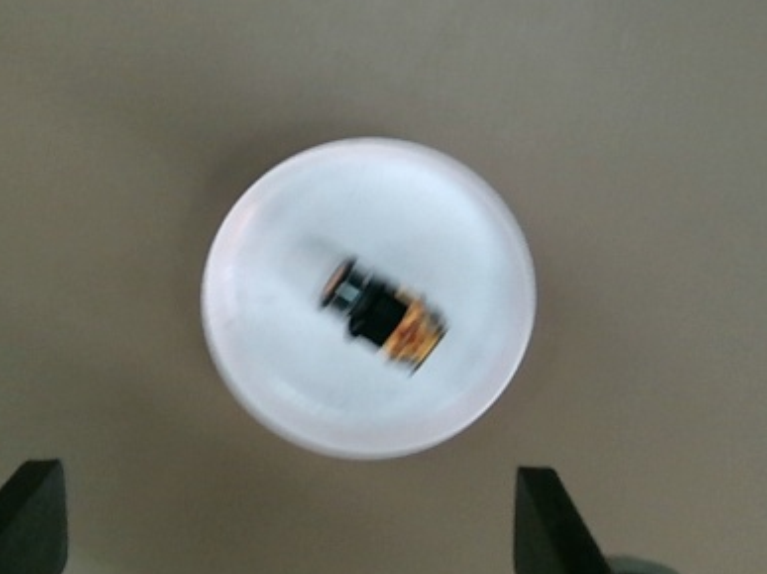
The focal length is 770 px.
the round white plate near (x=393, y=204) left-right relation to gripper = right
the round white plate ahead of fingertips along the gripper's pointing direction (millimetres) = 272
